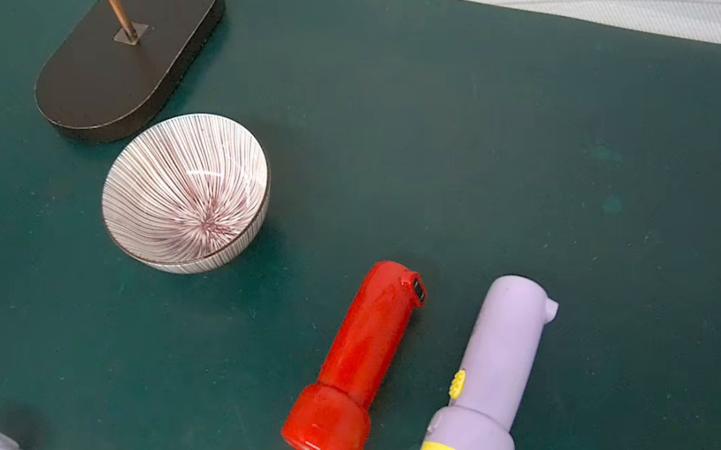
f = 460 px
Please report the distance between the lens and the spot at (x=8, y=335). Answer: 0.306 m
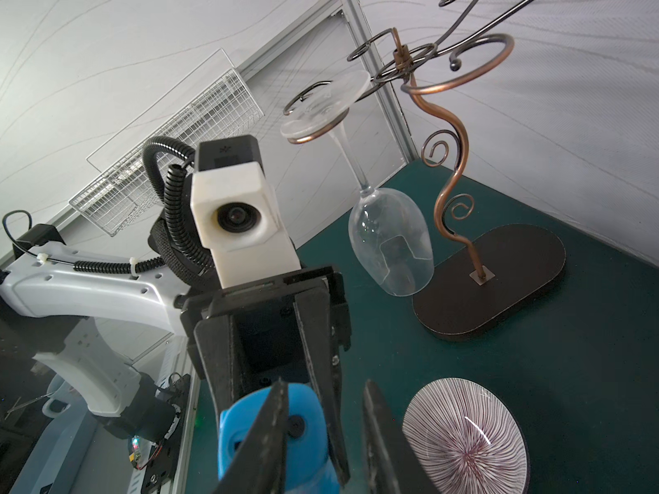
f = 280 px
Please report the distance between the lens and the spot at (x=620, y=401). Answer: 0.279 m
